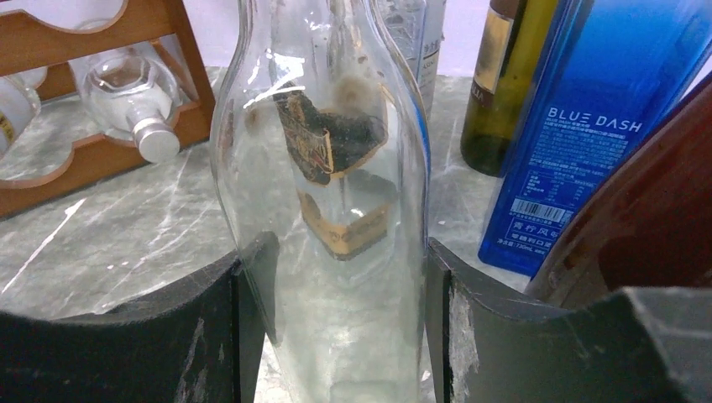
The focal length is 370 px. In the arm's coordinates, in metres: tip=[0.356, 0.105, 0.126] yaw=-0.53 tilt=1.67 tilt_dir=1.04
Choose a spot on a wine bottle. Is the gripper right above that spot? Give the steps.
Wine bottle: at (634, 243)
Spot straight below the gripper: (354, 365)
Offset right in the image ≈ 0.092 m
Offset up in the image ≈ -0.022 m, after correcting for the viewing angle (in raw pixels, the point is above the landing spot)
Image right, in the arm's axes = (cos(yaw), sin(yaw)) = (cos(-0.53), sin(-0.53)) = (0.863, -0.506)
Image up, in the arm's axes = (-sin(yaw), cos(yaw)) = (0.506, 0.863)
Move = offset right * image right + offset up * image up = 0.092 * (0.863, -0.506) + (-0.022) * (0.506, 0.863) = (0.068, -0.066) m
Target = tip + move = (0.356, 0.105) + (0.068, -0.066) = (0.424, 0.039) m
Length of the move = sqrt(0.068^2 + (-0.066)^2) = 0.095 m
Lined up (within 0.02 m)? 0.095 >= 0.02, so no
